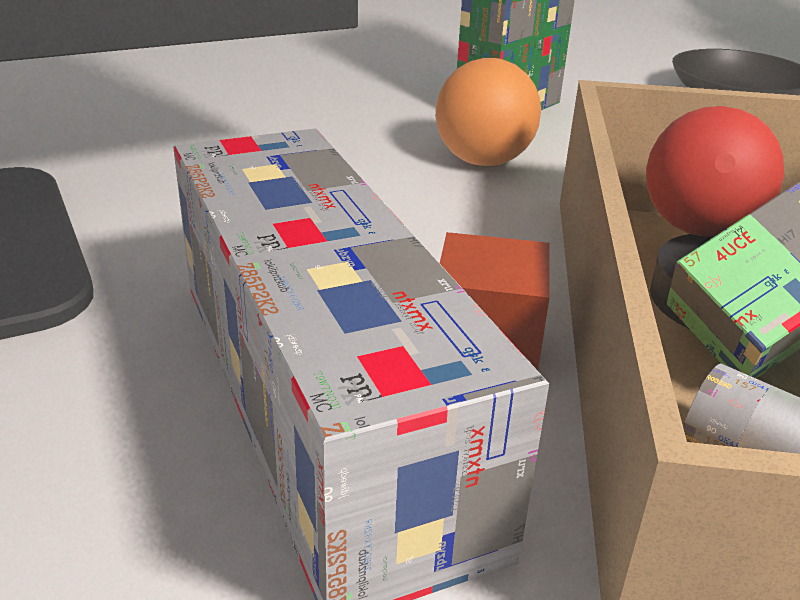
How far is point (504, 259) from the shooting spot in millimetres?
343

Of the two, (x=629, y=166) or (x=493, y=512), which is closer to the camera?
(x=493, y=512)

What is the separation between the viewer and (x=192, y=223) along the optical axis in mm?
345

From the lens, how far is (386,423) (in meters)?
0.209

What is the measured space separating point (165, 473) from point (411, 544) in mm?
104

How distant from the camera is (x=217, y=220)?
298 millimetres

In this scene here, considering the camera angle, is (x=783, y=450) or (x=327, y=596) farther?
(x=783, y=450)

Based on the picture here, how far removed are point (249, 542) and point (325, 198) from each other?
12.9 centimetres

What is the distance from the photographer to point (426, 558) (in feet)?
0.802

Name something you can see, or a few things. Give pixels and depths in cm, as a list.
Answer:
- ball (488, 111): 49.1 cm
- box (358, 371): 22.6 cm

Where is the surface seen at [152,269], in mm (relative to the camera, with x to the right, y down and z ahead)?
(-124, -15, 412)

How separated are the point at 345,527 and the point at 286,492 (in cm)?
4.5

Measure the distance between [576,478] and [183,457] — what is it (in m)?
0.144

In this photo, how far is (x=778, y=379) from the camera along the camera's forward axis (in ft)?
1.146

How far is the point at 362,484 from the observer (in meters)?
0.217

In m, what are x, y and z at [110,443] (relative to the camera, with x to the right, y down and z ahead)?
(-0.108, 0.053, 0.307)

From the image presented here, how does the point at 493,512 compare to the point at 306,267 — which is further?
the point at 306,267

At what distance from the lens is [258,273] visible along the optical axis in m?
0.268
